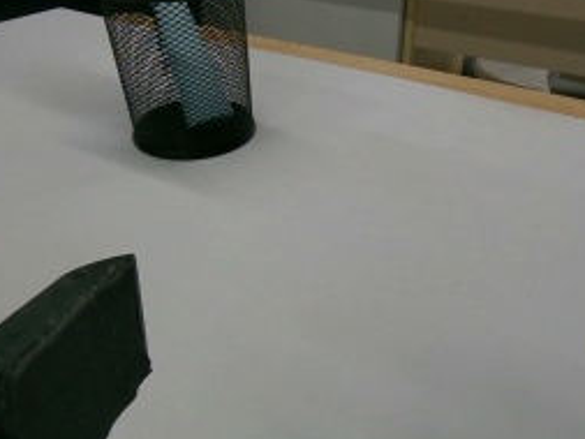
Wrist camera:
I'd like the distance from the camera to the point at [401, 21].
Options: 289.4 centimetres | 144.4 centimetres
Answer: 144.4 centimetres
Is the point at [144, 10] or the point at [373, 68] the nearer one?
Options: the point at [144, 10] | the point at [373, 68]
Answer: the point at [144, 10]
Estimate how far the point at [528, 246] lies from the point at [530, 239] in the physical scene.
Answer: 0.6 centimetres
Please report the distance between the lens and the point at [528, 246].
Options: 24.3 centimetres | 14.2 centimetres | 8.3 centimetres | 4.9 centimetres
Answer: 24.3 centimetres
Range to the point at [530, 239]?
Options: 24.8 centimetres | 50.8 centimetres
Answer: 24.8 centimetres
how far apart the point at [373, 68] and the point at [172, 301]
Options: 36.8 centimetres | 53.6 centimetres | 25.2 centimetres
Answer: 36.8 centimetres
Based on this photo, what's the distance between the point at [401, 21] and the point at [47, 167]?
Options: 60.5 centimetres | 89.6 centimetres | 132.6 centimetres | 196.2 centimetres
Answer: 132.6 centimetres
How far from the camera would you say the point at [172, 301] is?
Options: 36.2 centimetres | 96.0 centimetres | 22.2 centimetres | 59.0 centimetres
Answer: 22.2 centimetres
